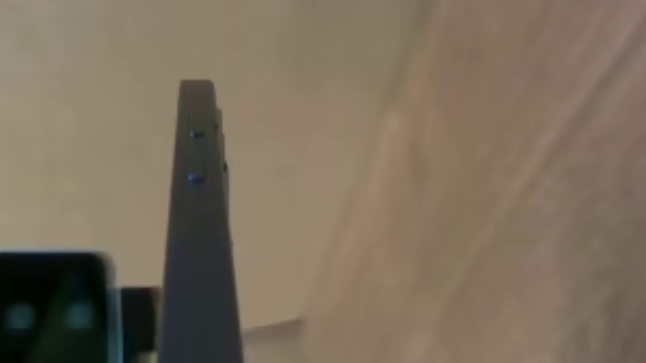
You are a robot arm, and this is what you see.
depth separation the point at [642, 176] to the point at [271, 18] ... 12.9 centimeters
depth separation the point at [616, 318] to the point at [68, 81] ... 7.6 centimeters
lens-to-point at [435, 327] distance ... 60.1 centimeters
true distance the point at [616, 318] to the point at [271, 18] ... 29.1 centimeters
